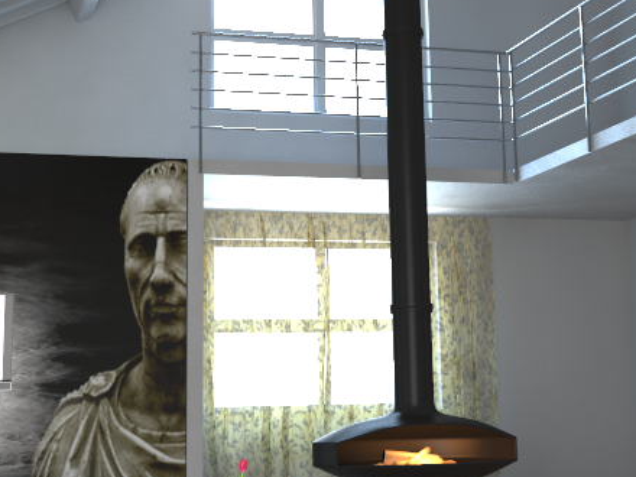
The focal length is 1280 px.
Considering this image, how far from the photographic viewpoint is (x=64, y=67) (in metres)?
10.8

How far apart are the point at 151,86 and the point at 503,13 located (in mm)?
3444

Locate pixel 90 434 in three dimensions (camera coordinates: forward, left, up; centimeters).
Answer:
(880, 153, -131)

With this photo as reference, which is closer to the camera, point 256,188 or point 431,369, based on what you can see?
point 431,369

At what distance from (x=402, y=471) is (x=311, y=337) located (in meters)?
8.81

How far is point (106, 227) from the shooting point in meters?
9.00

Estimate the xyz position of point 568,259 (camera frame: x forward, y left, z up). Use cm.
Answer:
(1181, -231, -19)

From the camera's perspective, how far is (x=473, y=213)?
1136 cm

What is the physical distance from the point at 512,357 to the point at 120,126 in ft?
13.2

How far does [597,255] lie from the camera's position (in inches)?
468

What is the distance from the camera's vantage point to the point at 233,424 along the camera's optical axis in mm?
15354

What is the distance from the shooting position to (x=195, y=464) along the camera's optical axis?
29.4ft

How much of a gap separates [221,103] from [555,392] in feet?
13.0

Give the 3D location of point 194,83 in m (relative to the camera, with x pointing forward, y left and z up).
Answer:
(11.06, 1.07, 1.35)

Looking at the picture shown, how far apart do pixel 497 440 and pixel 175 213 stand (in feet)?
9.67

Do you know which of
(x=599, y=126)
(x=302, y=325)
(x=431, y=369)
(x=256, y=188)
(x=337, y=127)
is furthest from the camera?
(x=302, y=325)

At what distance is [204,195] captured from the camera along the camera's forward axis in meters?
10.2

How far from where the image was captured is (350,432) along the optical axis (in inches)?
276

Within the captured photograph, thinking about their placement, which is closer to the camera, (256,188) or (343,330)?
(256,188)

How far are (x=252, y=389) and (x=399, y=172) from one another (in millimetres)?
8544

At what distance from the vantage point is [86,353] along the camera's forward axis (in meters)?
8.86

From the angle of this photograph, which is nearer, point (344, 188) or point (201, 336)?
point (201, 336)

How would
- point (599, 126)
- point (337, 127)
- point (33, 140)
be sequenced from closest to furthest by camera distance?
1. point (33, 140)
2. point (337, 127)
3. point (599, 126)
